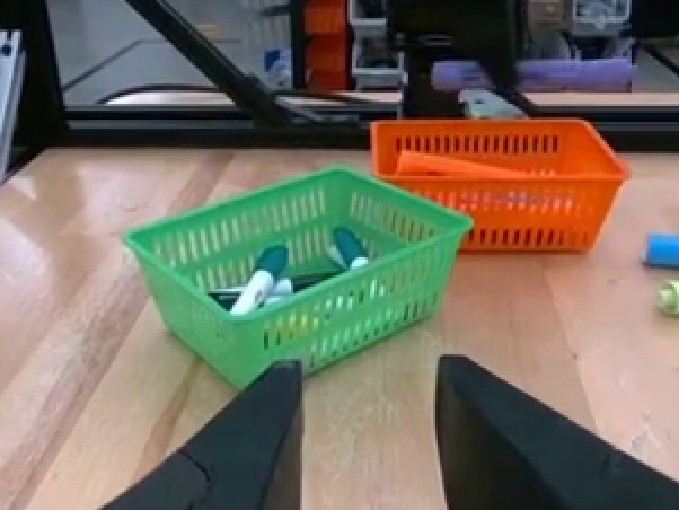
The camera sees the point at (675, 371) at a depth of 14.1 inches.
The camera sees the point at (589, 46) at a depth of 85.5 inches.
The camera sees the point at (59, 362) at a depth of 14.5 inches.
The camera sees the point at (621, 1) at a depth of 81.6 inches.
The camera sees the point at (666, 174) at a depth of 23.0 inches.
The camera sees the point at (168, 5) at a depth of 23.9 inches.
